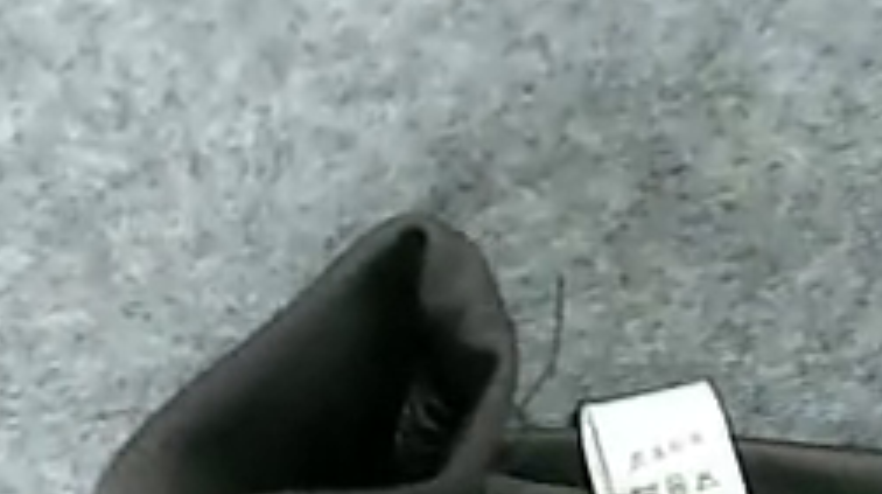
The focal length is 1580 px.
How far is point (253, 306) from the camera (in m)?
0.154
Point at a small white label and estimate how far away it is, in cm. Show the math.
Location: (659, 446)
Endpoints: (584, 470), (732, 443)
Size in the image = √((732 - 584)² + (470 - 443)²) = 150 px
Actual size ≈ 1.6 cm
Distance = focal length · actual size / size in the image = 1580 · 1.6 / 150 = 16.9 cm
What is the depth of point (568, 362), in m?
0.158
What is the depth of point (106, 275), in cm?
15.3
